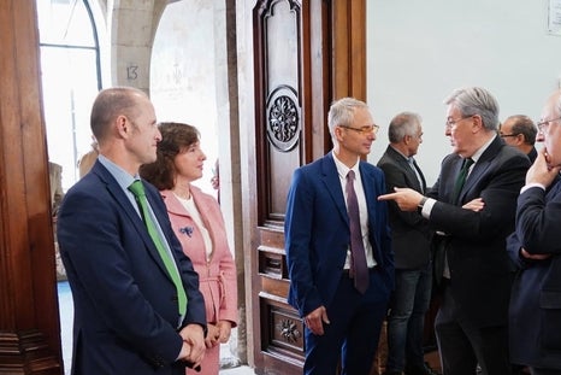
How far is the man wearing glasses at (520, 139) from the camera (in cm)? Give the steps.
Opposite edges: (531, 119), (531, 163)
Actual span ≈ 24.5 cm
Span in the image = 163 − 119 = 44 px
Focal length ≈ 680 px
Distance = focal length × actual span / span in the image = 680 × 24.5 / 44 = 378.6 cm
